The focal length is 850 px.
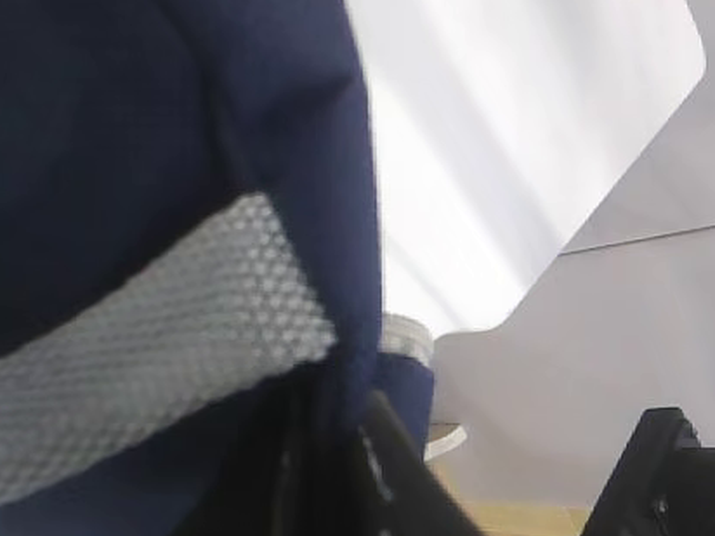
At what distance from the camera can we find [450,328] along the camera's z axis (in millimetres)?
430

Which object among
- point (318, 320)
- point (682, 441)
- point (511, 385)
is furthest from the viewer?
point (511, 385)

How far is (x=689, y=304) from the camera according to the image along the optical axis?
106.7 centimetres

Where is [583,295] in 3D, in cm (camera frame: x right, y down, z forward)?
(29.3, 3.5, 113.5)

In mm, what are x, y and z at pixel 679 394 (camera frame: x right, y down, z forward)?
(421, 165, 1164)

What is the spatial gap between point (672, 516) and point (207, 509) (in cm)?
52.9

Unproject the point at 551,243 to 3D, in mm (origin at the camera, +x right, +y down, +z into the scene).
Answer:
(114, -15, 513)

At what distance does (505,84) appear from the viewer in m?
0.506

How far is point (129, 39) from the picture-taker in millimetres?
131

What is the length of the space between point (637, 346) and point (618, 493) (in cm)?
63.0

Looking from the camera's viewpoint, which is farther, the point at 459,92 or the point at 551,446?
the point at 551,446

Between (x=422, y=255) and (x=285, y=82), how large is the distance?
30.0 cm

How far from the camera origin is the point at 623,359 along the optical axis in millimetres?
1169

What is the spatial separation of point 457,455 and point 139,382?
4.627ft

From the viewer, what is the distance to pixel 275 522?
0.084 metres

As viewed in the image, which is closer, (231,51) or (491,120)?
(231,51)

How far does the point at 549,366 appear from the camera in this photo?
4.077 feet

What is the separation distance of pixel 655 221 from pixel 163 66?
3.164 feet

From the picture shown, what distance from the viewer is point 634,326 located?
112.8cm

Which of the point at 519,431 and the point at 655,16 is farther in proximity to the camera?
the point at 519,431

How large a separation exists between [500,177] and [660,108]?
0.789 feet

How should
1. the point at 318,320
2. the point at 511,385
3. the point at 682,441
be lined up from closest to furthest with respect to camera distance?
the point at 318,320
the point at 682,441
the point at 511,385

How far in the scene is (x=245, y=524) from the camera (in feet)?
0.274
